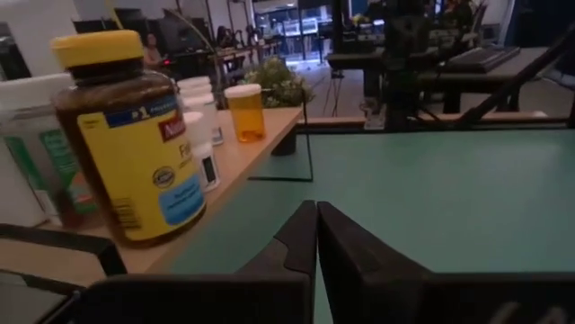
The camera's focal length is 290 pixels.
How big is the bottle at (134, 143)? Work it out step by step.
Physical size ≈ 13.9 cm
Opposite edges: (85, 34), (176, 234)
Apparent size = √((176 - 85)² + (234 - 34)²) = 220 px
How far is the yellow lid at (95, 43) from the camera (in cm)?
16.0
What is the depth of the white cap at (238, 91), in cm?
36.1
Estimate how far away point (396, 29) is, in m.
0.519
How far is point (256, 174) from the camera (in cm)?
61.7
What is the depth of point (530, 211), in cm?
39.7
